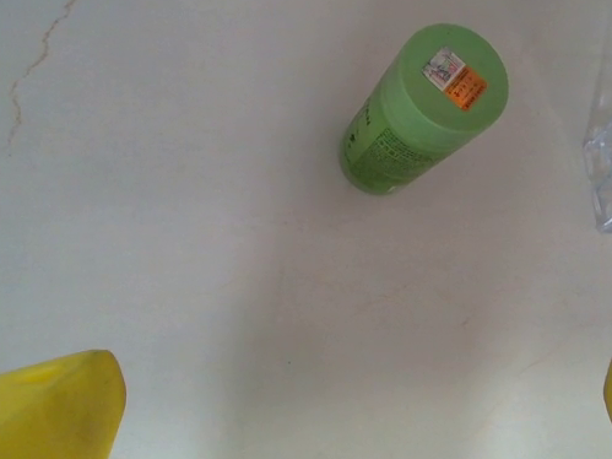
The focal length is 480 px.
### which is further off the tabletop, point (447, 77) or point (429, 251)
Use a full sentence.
The one that's higher is point (447, 77).

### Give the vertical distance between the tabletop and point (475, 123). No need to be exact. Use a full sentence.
Relative to the tabletop, the height of point (475, 123) is 4in.

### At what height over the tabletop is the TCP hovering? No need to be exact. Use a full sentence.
To bring its tips level with the tabletop, the hand must descend 7in.

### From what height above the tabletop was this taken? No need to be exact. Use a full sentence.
The camera is 10in above the tabletop.

